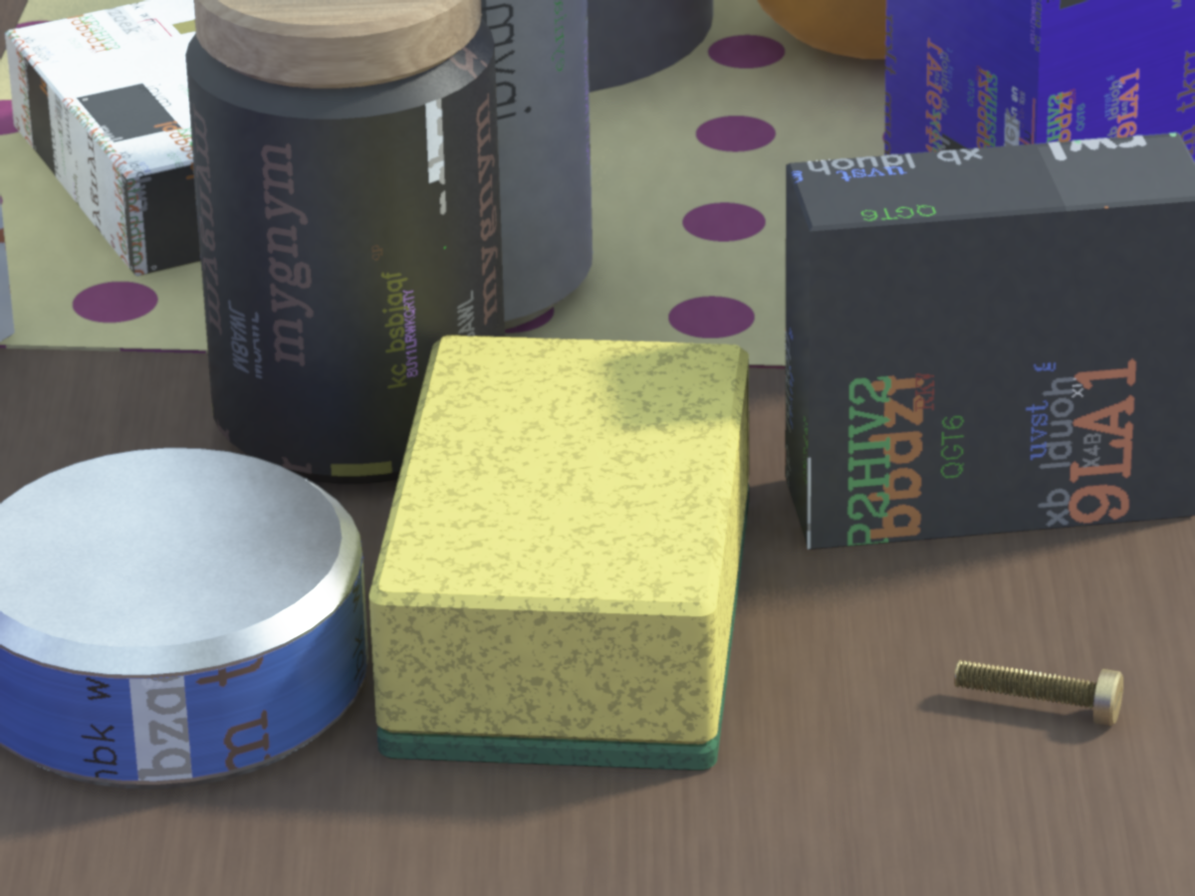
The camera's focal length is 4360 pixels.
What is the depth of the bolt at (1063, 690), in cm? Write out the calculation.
Actual size ~ 3.5 cm
Endpoints: (955, 675), (1122, 699)
Size in pixels = sqrt((1122 - 955)**2 + (699 - 675)**2) = 169 px
Distance from the camera = focal length * actual size / size in pixels = 4360 * 3.5 / 169 = 90.3 cm
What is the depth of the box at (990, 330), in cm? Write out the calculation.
Actual size ~ 8.6 cm
Endpoints: (976, 148), (1006, 532)
Size in pixels = sqrt((1006 - 976)**2 + (532 - 148)**2) = 385 px
Distance from the camera = focal length * actual size / size in pixels = 4360 * 8.6 / 385 = 97.4 cm
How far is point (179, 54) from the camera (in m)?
1.118
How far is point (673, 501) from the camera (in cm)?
90.6
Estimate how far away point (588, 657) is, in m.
0.880
